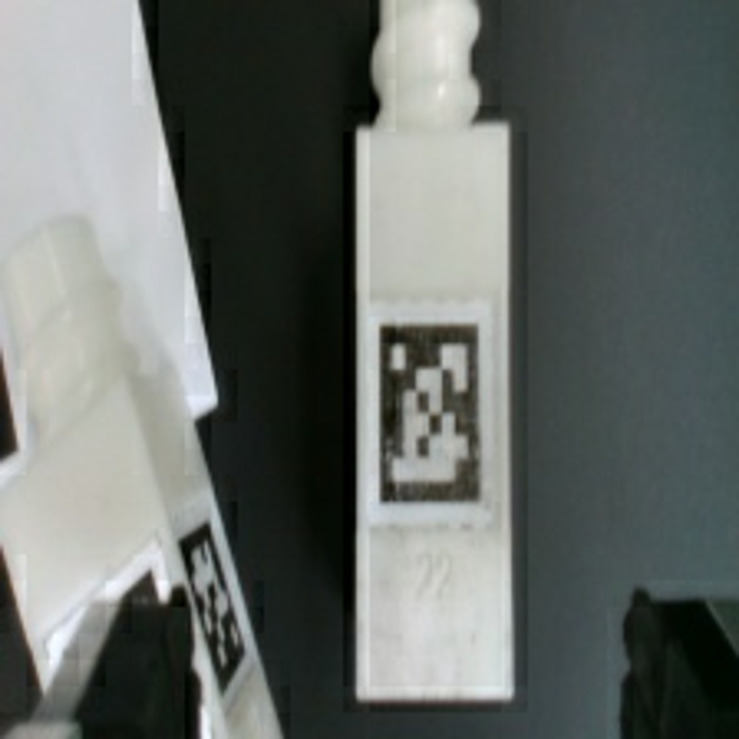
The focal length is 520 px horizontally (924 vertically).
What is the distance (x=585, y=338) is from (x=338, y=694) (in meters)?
0.08

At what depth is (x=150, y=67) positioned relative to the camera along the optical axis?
13.4cm

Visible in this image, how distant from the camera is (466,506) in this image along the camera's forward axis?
0.10m

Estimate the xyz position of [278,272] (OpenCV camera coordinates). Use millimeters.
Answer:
(-25, -13, 133)

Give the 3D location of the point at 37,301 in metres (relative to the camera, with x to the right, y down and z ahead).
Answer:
(-0.069, -0.007, 0.107)

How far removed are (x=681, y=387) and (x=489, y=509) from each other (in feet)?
0.21

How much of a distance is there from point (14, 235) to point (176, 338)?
0.145 feet

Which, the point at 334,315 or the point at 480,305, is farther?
the point at 334,315

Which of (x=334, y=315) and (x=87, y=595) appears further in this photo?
(x=334, y=315)

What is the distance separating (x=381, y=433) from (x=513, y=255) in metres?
0.05

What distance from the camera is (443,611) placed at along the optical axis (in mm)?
101

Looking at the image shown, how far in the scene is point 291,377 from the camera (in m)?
0.13

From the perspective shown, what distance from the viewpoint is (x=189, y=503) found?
116mm

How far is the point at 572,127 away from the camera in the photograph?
0.13 m

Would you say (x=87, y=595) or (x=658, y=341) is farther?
(x=658, y=341)

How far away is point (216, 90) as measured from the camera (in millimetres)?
134

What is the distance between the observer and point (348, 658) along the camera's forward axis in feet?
0.43

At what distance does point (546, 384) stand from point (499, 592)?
0.04 m

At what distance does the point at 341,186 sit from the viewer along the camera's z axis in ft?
0.44

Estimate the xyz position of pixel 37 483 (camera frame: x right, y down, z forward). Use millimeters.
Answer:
(-65, 13, 102)

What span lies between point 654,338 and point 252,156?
4.17 inches
